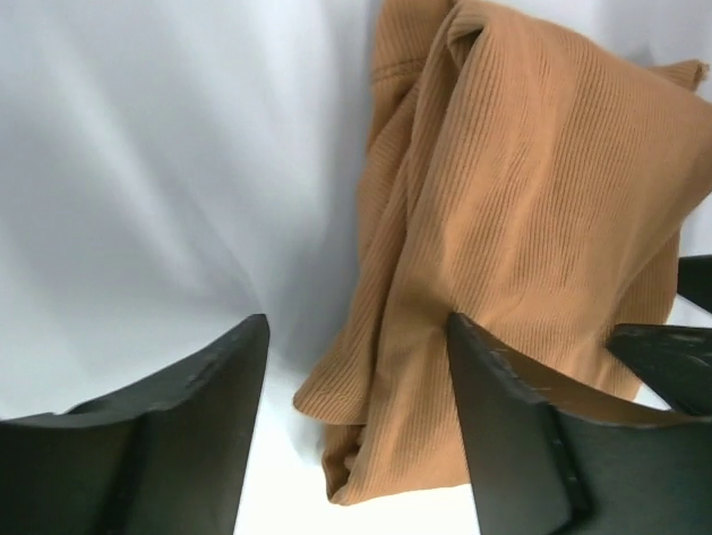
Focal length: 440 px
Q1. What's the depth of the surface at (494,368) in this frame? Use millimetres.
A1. 99 millimetres

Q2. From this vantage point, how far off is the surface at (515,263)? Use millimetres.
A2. 147 millimetres

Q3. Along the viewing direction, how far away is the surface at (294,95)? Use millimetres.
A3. 136 millimetres

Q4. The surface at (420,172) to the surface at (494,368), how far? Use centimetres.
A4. 5.8 centimetres

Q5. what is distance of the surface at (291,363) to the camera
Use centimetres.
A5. 16.8 centimetres

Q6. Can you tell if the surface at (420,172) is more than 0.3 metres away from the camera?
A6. No

